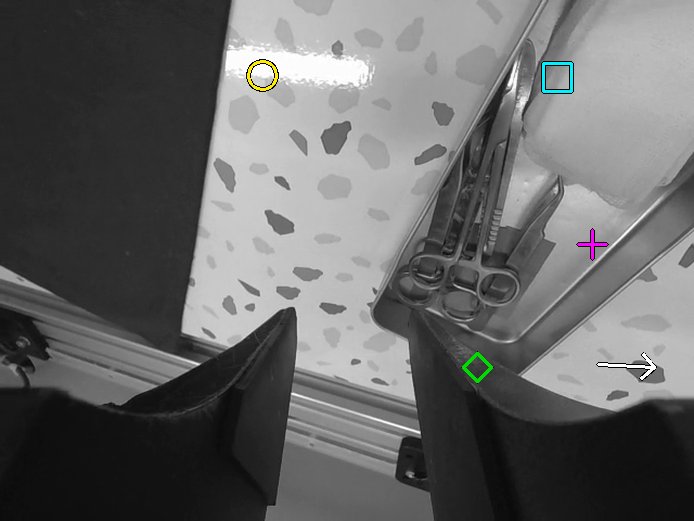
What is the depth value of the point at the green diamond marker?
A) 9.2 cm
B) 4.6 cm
A
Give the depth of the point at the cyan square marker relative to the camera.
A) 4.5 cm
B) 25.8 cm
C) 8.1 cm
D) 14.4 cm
D
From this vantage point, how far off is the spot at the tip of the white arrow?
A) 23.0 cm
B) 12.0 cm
A
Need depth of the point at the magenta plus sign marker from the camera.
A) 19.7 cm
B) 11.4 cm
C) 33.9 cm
A
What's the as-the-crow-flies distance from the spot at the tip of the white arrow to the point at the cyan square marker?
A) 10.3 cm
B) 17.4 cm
B
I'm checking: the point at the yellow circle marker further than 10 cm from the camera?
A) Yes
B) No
A
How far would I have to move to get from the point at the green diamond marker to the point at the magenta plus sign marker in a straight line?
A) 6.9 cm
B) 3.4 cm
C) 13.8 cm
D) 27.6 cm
C
